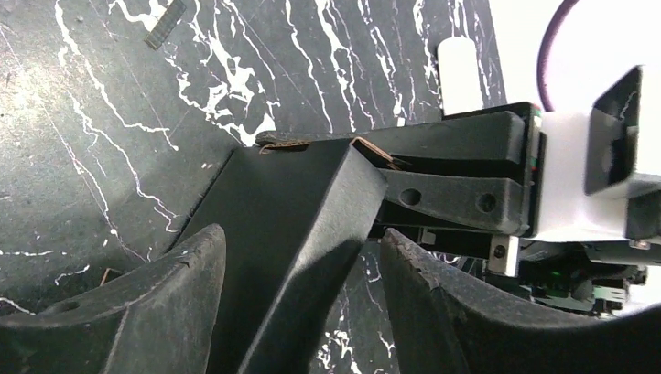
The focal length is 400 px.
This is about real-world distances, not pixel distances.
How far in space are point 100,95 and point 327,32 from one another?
16.9 centimetres

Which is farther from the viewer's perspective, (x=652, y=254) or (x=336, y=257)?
(x=652, y=254)

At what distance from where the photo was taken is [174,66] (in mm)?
186

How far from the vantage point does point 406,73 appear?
37.1cm

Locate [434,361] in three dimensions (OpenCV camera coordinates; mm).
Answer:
(23, 38, 88)

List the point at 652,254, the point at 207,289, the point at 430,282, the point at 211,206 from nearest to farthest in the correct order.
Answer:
the point at 430,282 < the point at 207,289 < the point at 211,206 < the point at 652,254

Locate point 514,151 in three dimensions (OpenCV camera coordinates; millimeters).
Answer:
(79, -15, 173)

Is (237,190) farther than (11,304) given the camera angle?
Yes

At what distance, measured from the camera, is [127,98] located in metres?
0.168

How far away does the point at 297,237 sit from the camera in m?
0.143

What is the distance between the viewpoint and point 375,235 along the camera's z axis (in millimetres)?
229

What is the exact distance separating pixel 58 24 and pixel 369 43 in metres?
0.229

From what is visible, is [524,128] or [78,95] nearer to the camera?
[78,95]

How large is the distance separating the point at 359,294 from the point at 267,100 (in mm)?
162

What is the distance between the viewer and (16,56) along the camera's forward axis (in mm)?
136

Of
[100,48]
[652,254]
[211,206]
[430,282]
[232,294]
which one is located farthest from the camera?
[652,254]

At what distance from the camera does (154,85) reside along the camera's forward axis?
177 mm

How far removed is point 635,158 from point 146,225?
19.0 cm

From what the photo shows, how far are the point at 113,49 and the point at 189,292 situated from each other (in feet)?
0.394

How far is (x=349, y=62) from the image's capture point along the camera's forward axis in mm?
300

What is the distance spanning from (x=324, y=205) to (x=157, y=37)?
11.3cm

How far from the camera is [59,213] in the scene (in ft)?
0.479

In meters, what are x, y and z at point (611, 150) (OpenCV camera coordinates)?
(0.106, -0.014, 0.155)
